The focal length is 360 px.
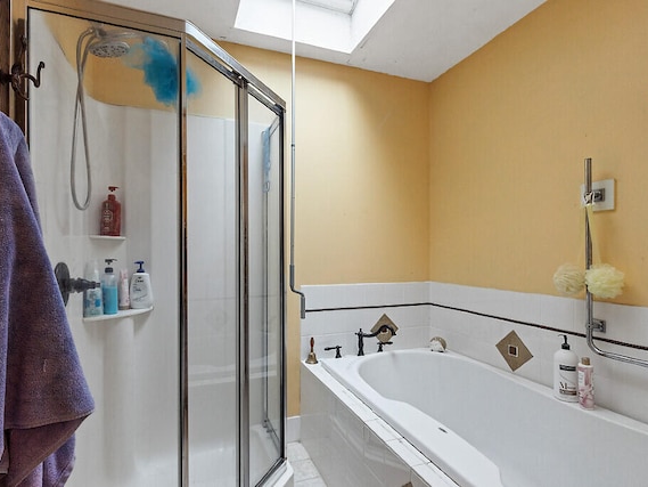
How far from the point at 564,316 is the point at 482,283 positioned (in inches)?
19.0

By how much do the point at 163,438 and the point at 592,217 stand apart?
1802 millimetres

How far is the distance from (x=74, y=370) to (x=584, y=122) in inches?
74.6

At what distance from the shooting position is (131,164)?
129 centimetres

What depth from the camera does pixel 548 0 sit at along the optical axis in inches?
65.4

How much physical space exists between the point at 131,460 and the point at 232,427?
0.38 metres

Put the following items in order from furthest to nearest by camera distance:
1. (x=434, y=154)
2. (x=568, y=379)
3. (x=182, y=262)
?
(x=434, y=154) → (x=568, y=379) → (x=182, y=262)

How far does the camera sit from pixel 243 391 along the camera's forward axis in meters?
1.54

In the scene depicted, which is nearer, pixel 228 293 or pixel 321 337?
pixel 228 293

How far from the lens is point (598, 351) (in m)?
1.37

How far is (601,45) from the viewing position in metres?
1.46

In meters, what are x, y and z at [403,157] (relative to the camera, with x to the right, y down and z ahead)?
(0.52, -0.55, 2.38)

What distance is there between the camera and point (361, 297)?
2.23m

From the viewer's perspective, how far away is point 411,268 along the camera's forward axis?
2.40m

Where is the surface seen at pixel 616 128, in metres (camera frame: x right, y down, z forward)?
(1.09, -0.43, 1.40)

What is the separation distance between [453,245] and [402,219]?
355 mm

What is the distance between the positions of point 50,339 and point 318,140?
1.74 m

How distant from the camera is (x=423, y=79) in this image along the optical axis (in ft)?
7.90

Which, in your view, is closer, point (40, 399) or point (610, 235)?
point (40, 399)

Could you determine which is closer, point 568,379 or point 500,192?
point 568,379

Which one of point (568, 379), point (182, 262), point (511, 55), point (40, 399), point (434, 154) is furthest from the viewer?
point (434, 154)

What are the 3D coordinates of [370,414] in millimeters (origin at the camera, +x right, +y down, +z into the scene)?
(180, 663, 1420)

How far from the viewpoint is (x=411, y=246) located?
2401 mm
